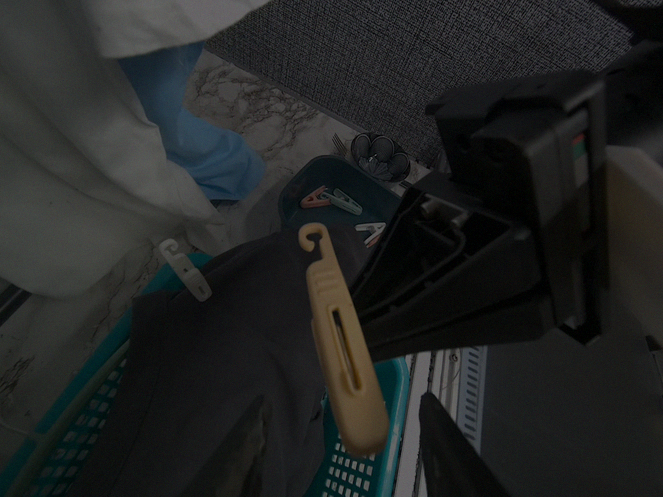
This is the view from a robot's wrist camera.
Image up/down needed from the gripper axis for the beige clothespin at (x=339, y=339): up
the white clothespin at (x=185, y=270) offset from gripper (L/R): 128 mm left
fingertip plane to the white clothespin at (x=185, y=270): 143 mm
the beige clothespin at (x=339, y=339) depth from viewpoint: 86 mm
